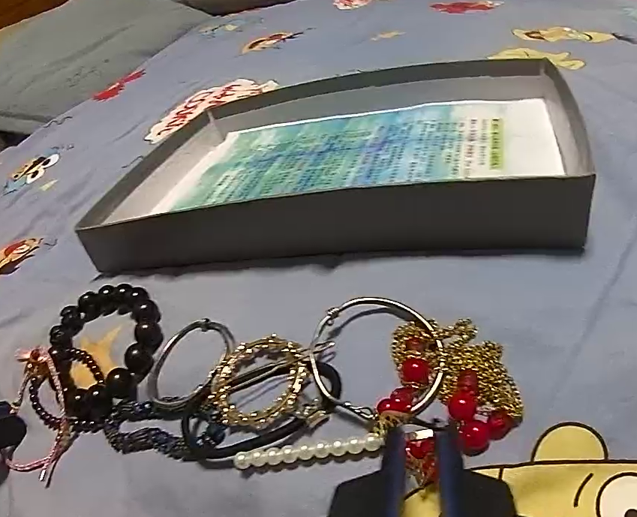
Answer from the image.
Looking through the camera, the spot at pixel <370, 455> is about 139 mm away.
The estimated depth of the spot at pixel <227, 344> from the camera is 196 mm.
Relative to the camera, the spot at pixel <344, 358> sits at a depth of 169 mm.
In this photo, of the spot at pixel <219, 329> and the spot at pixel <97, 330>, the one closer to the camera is the spot at pixel <219, 329>.
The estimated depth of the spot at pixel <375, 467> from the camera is 136 mm.
